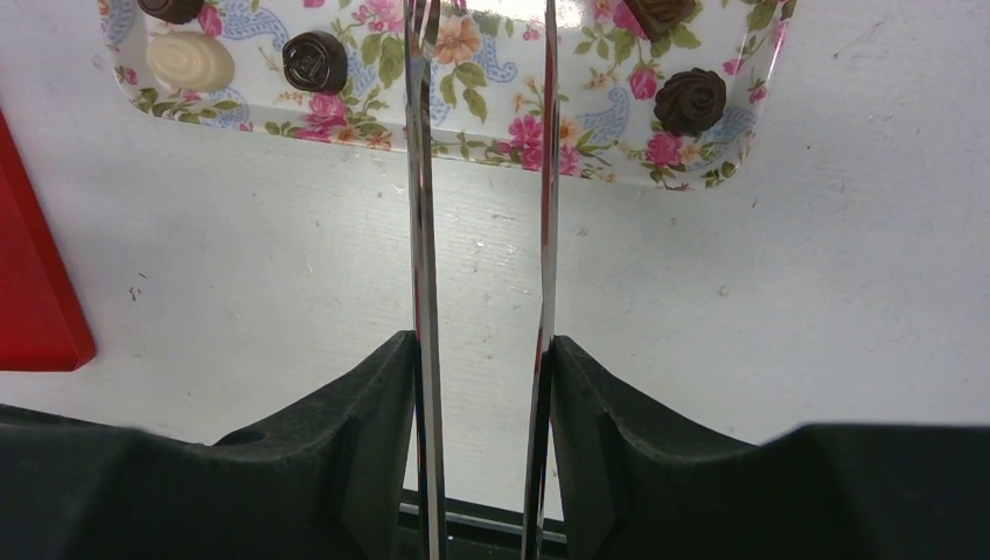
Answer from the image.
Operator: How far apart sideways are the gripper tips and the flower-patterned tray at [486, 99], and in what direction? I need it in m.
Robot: right: 0.001 metres
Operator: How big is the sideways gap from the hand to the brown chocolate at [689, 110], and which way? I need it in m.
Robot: right: 0.088 metres
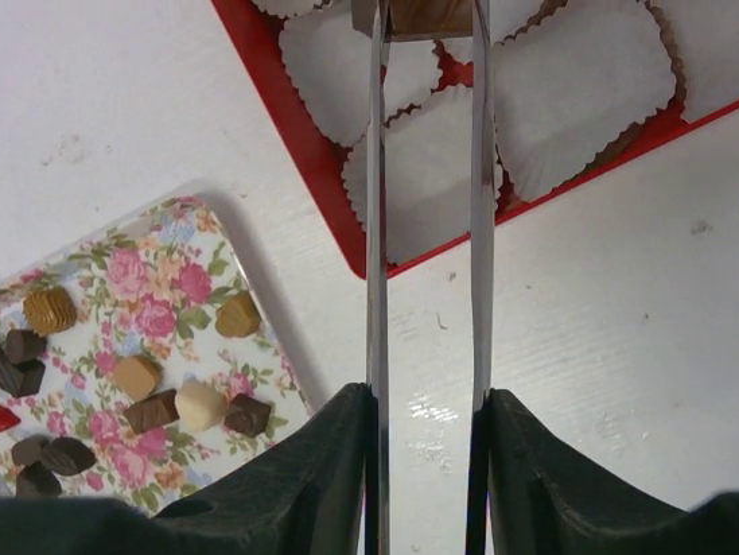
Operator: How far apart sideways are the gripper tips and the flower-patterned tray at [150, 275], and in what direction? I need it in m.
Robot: left: 0.178 metres
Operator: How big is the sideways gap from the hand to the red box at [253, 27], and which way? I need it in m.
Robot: left: 0.086 metres
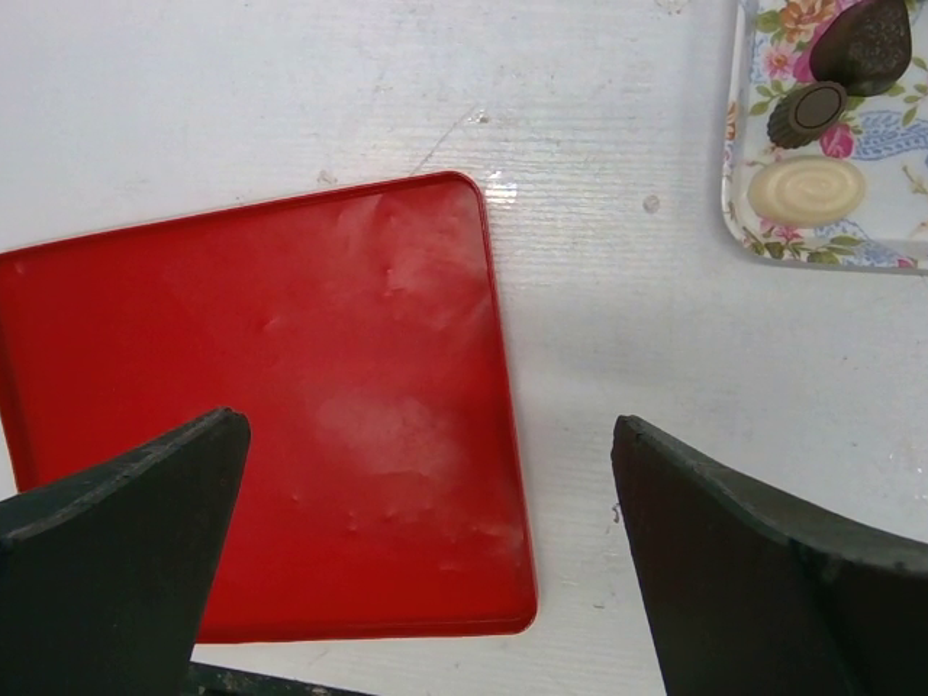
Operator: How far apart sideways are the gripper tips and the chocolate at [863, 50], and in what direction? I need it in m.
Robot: right: 0.148 metres
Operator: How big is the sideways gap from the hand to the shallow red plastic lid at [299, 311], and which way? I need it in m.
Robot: left: 0.063 metres
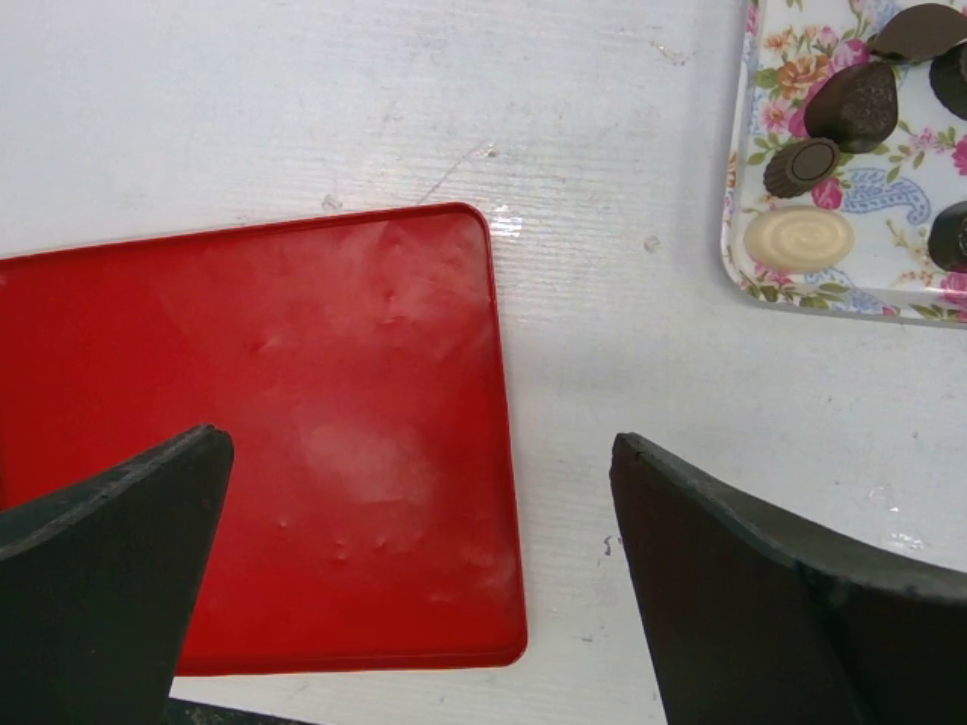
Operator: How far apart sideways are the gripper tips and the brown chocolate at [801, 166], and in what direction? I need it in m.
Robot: right: 0.141 metres
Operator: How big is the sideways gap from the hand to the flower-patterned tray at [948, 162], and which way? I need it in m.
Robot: right: 0.202 metres
